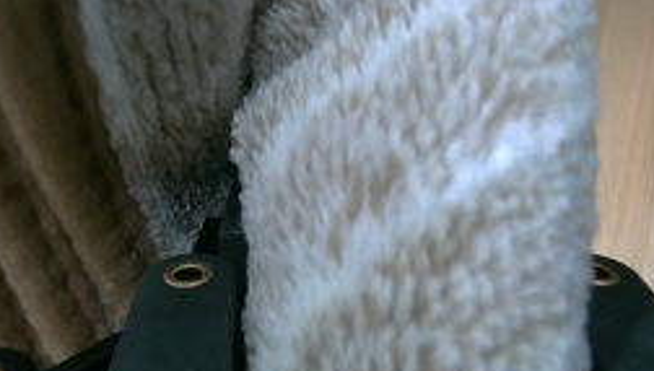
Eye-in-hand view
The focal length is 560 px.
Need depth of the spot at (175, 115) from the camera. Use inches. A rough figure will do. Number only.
4
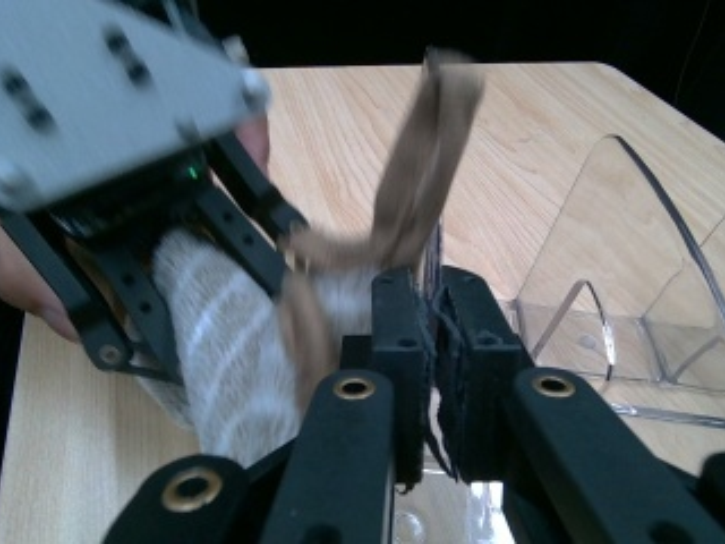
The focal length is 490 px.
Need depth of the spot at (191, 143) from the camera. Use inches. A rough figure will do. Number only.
4
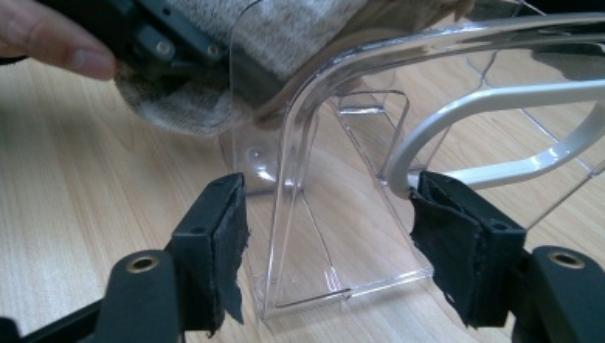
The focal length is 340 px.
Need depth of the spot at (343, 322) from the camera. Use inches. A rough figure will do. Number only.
7
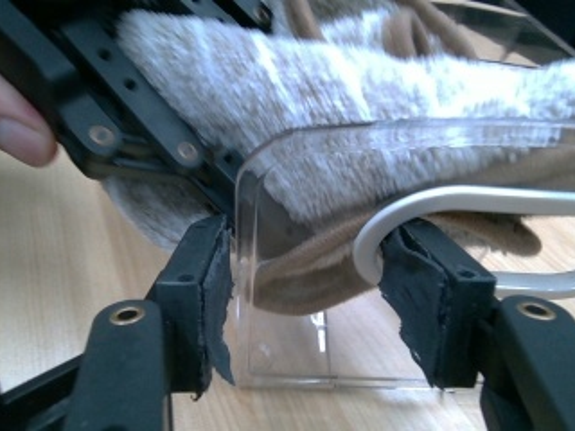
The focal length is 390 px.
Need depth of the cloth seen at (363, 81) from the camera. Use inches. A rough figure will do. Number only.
4
